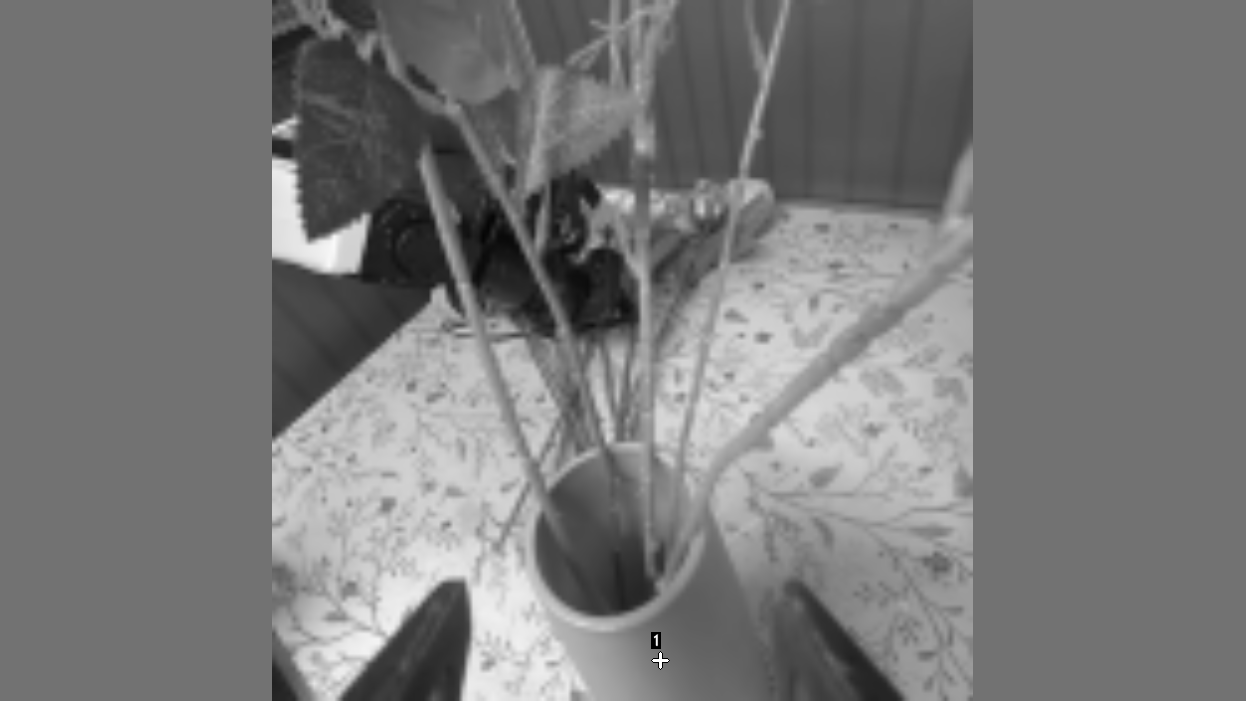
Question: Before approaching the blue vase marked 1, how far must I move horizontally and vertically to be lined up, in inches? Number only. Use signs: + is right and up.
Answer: [+1, -3]

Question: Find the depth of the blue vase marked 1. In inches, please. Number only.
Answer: 7

